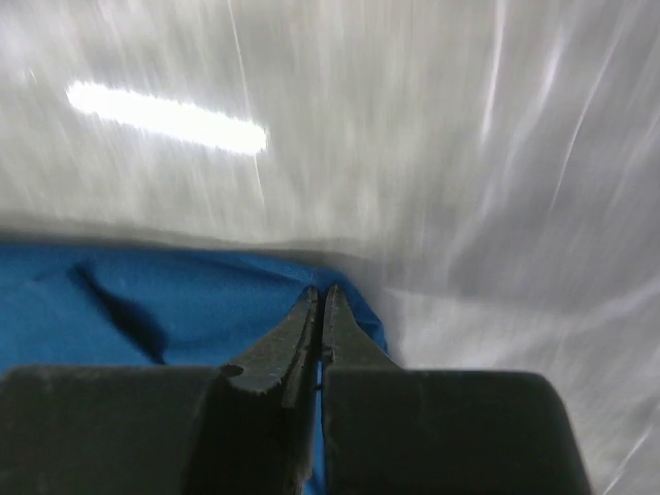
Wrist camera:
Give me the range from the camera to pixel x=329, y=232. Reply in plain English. Around 14.8 centimeters.
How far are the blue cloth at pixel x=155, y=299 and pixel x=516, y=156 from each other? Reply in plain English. Approximately 14.9 centimeters.
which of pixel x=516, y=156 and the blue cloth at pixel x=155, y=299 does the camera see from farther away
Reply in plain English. The blue cloth at pixel x=155, y=299 is deeper.
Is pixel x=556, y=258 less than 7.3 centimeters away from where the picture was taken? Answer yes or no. No
